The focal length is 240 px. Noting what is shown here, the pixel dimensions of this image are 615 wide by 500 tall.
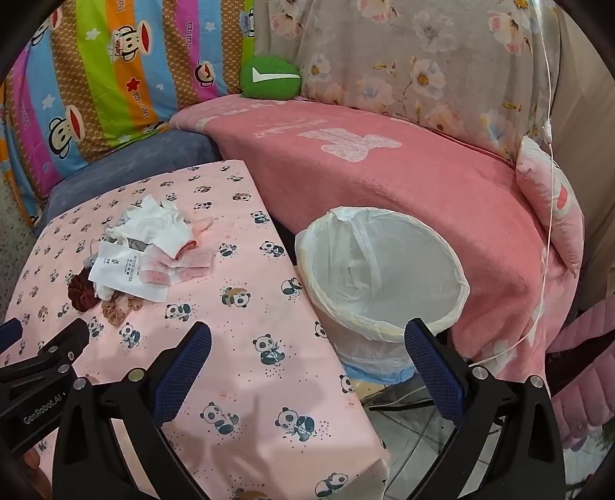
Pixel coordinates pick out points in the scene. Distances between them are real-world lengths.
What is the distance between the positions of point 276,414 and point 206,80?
132.3 cm

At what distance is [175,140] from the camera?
747 millimetres

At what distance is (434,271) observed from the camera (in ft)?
1.190

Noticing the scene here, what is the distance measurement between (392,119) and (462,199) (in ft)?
2.185

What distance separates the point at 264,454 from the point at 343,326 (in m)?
0.154

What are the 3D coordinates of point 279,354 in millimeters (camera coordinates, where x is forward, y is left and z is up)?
(224, 29, -95)

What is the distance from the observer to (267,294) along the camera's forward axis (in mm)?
274

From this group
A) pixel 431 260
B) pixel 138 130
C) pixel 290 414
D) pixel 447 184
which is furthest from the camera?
pixel 138 130

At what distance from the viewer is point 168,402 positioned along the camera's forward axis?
6.1cm

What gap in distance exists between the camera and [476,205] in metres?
0.400

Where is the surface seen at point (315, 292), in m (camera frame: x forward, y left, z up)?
(0.262, -0.007, -0.036)

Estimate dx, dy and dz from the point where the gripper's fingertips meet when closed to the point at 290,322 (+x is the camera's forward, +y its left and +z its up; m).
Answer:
(0.120, 0.021, -0.032)

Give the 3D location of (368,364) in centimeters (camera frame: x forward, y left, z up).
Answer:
(26.6, -7.2, -12.8)

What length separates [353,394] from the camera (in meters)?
0.200

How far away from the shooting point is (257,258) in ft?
1.032

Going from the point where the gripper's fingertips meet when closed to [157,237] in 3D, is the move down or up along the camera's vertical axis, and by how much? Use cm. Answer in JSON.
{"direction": "up", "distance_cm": 6.6}

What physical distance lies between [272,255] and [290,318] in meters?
0.099

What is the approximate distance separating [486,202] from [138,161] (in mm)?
1036

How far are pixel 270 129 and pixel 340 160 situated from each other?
0.283m

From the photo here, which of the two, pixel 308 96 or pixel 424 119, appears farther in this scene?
pixel 308 96

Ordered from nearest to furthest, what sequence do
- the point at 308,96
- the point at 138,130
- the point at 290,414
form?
the point at 290,414
the point at 138,130
the point at 308,96

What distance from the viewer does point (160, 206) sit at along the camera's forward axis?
31.1cm

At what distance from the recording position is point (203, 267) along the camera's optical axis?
29.5 cm

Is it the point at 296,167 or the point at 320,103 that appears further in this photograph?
the point at 320,103

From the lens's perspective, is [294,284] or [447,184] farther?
[447,184]

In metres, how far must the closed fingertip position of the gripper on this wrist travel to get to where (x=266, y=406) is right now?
0.118

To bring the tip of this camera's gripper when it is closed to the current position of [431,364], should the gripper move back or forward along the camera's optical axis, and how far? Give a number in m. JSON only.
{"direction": "back", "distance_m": 0.050}
